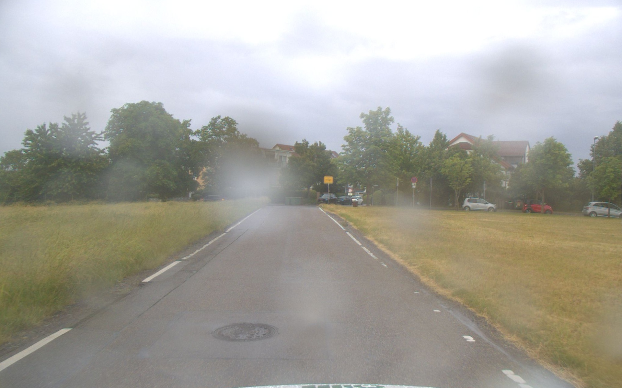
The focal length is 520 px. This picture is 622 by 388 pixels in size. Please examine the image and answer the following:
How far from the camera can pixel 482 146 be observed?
222 ft

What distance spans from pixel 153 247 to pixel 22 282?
12.9 feet

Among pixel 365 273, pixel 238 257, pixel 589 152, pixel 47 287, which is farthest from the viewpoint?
pixel 589 152

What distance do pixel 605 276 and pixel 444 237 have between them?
7773mm

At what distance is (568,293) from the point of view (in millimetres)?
7748

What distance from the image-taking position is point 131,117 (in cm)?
5283

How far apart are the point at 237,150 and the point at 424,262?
48291 mm

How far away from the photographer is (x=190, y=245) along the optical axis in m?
15.7

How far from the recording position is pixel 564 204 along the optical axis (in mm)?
64200

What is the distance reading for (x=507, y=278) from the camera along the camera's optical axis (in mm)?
9231

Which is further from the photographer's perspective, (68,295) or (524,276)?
(524,276)

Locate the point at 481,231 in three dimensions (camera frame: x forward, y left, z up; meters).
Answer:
(19.81, -6.27, -1.48)

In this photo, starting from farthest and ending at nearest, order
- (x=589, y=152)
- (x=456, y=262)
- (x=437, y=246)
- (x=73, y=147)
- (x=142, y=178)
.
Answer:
(x=589, y=152) > (x=142, y=178) > (x=73, y=147) > (x=437, y=246) > (x=456, y=262)

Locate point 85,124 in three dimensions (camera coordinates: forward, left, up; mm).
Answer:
(51447, 22716, 6198)

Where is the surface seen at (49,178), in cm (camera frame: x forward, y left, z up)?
(4982, 2542, 109)

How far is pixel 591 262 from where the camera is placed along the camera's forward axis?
433 inches

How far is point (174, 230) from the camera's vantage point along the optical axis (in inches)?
570

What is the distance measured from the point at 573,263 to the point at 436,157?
58.3 m

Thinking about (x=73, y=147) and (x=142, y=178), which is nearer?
(x=73, y=147)

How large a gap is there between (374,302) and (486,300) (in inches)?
62.9

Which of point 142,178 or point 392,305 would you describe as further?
point 142,178

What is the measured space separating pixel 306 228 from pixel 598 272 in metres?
12.7

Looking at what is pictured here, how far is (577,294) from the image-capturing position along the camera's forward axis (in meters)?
7.71
